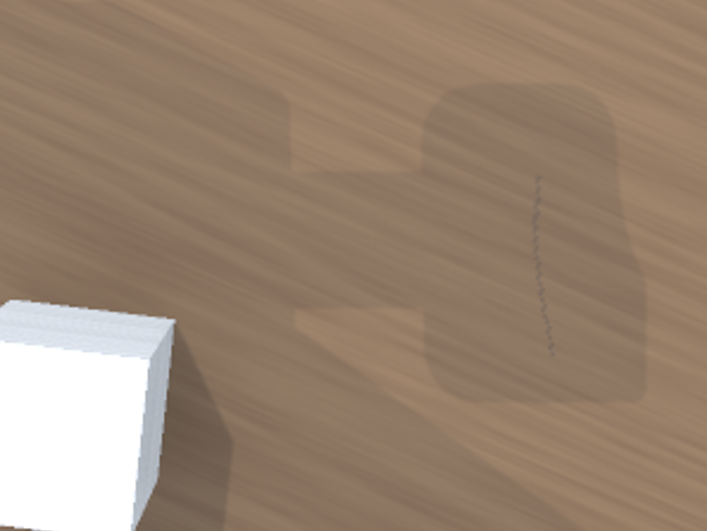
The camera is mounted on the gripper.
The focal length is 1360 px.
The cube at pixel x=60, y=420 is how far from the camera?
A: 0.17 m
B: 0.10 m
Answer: A: 0.17 m
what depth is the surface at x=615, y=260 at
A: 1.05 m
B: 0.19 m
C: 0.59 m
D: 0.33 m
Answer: B: 0.19 m
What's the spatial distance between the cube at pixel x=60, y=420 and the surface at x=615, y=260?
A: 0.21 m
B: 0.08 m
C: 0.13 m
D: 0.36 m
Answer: B: 0.08 m
